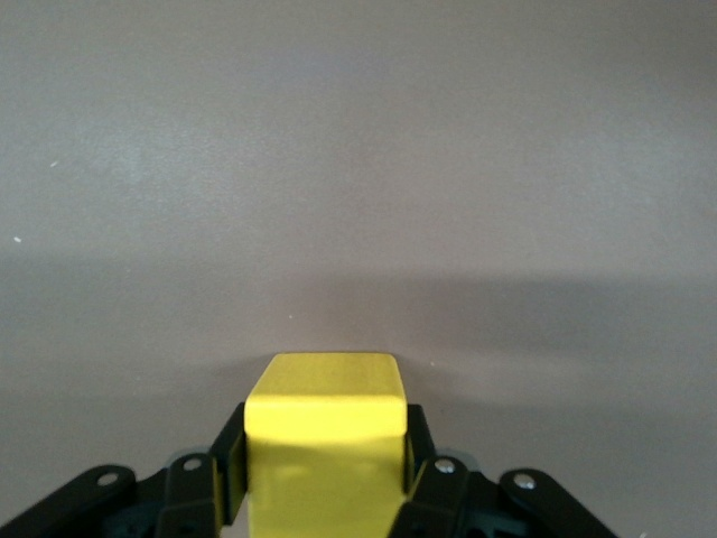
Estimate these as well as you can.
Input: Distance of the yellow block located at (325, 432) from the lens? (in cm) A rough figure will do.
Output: 14 cm
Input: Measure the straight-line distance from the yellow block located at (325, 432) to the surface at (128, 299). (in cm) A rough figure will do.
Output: 10 cm
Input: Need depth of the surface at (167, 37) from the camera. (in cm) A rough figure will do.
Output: 16 cm
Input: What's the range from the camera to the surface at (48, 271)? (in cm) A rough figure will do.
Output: 17 cm
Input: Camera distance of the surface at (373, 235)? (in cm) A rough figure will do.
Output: 17 cm
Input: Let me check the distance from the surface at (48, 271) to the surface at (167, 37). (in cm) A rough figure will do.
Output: 10 cm
